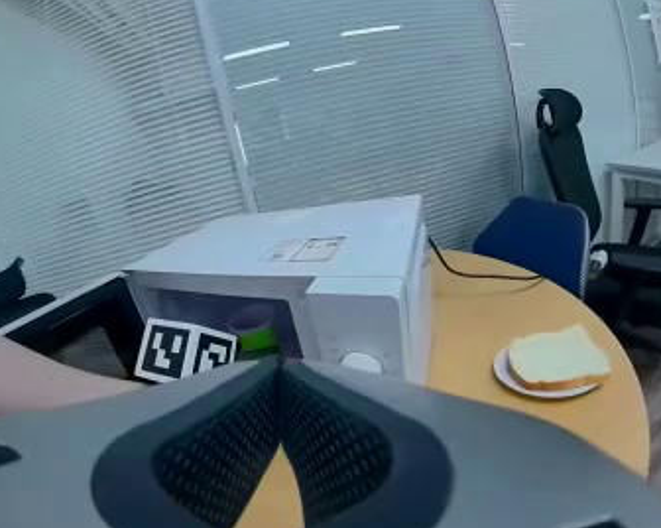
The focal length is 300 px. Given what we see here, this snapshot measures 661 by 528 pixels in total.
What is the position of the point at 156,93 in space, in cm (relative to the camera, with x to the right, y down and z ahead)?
(-53.5, -52.3, 71.7)

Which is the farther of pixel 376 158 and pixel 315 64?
pixel 376 158

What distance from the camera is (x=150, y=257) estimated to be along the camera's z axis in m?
0.449

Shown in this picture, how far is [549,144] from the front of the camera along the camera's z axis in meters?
0.911

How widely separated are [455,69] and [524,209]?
21.69 inches

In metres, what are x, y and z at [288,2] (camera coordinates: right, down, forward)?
(-0.104, -0.819, 0.709)

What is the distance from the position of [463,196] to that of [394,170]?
1.032 ft

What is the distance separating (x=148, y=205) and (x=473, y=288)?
0.969 metres

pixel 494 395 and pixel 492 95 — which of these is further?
pixel 492 95

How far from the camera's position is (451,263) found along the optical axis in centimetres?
81.5

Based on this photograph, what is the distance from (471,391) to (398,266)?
29.8 centimetres

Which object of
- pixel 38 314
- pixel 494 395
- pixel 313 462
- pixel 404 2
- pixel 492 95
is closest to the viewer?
pixel 313 462

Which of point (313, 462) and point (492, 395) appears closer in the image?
point (313, 462)

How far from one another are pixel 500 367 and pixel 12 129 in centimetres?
152.1

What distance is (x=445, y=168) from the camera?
3.421 ft

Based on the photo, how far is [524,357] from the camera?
43.4cm

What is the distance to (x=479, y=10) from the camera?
855 millimetres

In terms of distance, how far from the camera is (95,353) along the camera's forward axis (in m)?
0.380

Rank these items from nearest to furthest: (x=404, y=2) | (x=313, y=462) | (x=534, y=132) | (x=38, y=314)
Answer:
(x=313, y=462) → (x=38, y=314) → (x=404, y=2) → (x=534, y=132)

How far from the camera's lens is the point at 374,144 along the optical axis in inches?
37.34

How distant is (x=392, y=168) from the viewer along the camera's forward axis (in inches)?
39.09

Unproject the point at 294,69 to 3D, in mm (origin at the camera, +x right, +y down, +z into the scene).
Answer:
(-98, -605, 797)

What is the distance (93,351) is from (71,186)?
74.3 cm
